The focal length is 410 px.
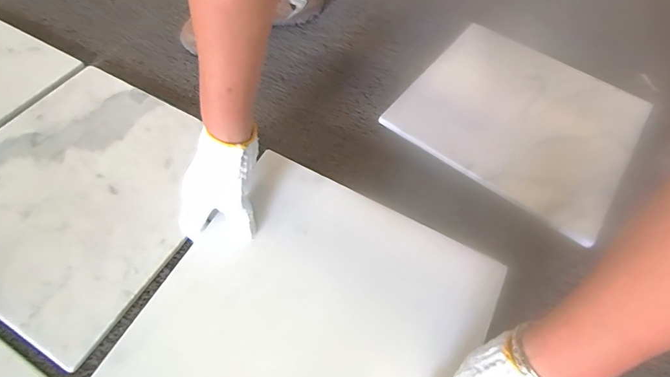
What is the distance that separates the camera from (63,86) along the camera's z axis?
55.5 centimetres

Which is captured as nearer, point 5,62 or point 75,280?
point 75,280

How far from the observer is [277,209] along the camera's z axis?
460 millimetres

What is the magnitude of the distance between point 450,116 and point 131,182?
44.2 centimetres

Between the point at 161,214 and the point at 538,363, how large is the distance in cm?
39.3

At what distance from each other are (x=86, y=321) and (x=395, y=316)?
0.986 ft

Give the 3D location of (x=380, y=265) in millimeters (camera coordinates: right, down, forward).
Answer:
(48, 81, 438)

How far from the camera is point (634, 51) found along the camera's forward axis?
3.353 ft

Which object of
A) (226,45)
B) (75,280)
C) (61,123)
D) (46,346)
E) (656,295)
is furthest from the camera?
(61,123)

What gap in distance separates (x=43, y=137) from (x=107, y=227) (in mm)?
170

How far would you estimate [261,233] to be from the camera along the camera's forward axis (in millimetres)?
446

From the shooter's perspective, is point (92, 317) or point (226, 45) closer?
point (226, 45)

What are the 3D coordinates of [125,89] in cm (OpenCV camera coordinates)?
(-30.7, -14.5, 57.4)

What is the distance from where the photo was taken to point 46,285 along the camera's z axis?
400 millimetres

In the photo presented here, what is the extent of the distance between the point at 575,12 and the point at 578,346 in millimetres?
1181

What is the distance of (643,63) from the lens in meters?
1.004

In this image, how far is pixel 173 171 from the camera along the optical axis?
1.649 ft

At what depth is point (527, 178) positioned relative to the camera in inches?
20.27

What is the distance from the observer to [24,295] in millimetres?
391

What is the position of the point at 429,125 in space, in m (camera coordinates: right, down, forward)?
(0.135, -0.092, 0.583)

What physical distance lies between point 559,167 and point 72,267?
581 mm

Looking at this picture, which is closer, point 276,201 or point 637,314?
point 637,314

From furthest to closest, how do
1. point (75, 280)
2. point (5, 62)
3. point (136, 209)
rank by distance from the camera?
point (5, 62), point (136, 209), point (75, 280)
